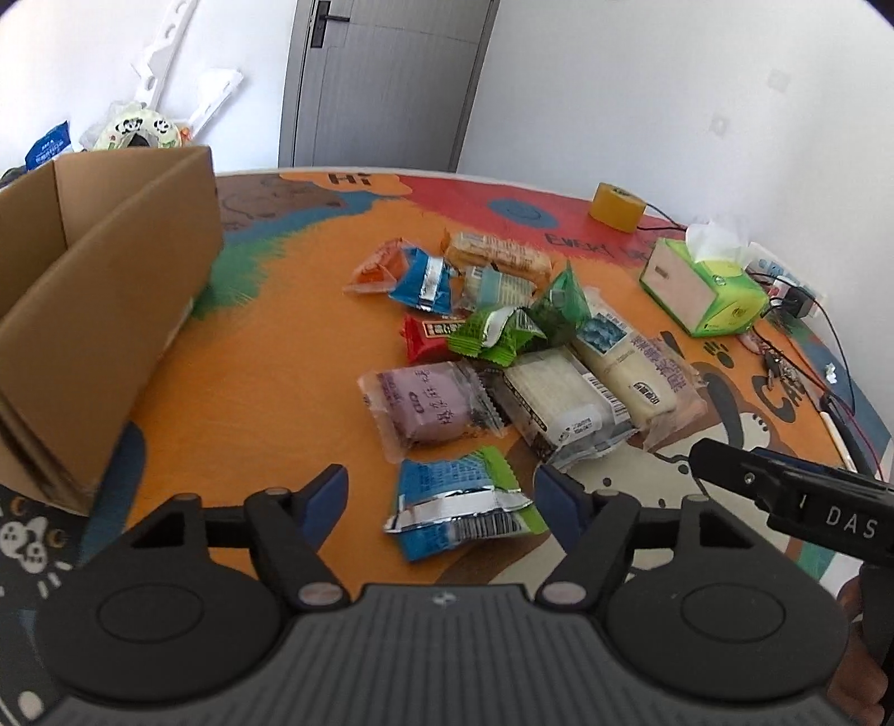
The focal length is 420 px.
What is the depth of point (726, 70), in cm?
56.5
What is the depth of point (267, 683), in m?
0.038
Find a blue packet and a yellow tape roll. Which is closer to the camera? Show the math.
Blue packet: pixel (423, 288), depth: about 26.7 cm
Yellow tape roll: pixel (616, 208), depth: about 52.1 cm
Depths: 26.7 < 52.1
Answer: blue packet
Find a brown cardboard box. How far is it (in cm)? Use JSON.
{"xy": [110, 240], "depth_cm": 12.0}
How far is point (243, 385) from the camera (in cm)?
20.2
